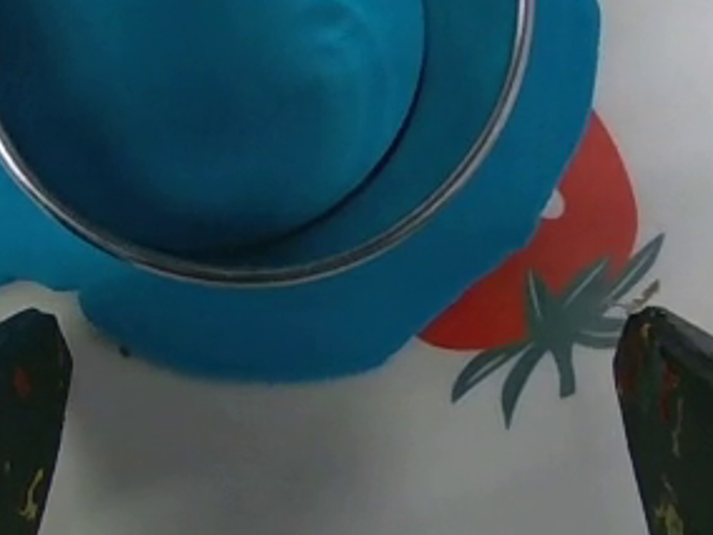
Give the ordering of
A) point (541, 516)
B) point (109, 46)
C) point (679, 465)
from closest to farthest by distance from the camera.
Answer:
point (679, 465), point (109, 46), point (541, 516)

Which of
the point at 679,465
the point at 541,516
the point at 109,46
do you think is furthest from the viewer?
the point at 541,516

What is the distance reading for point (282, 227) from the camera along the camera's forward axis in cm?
16.0

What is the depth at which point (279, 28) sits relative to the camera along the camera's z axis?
15.9cm

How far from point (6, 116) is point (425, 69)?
0.06 metres

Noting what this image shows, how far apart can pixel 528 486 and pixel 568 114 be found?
0.06m

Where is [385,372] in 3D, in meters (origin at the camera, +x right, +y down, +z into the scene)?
(0.004, 0.016, 0.170)

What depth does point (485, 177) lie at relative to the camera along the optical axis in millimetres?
171

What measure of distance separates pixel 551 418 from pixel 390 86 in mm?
60

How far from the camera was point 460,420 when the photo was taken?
0.570ft

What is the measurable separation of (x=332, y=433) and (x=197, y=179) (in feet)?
0.14

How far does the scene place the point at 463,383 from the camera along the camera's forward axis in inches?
6.84

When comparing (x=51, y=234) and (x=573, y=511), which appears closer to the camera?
(x=51, y=234)

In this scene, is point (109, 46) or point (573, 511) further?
point (573, 511)

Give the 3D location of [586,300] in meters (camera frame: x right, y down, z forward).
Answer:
(0.038, 0.005, 0.179)

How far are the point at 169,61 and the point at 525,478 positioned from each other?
0.09 metres

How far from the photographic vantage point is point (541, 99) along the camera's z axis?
173 mm

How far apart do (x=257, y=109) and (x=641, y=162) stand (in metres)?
0.07

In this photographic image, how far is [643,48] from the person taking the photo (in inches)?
7.09

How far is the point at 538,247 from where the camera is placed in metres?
0.18

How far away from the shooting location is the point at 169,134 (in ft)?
0.51

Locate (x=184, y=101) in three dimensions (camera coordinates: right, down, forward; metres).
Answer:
(-0.025, -0.024, 0.155)

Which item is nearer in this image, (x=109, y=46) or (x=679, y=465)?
(x=679, y=465)
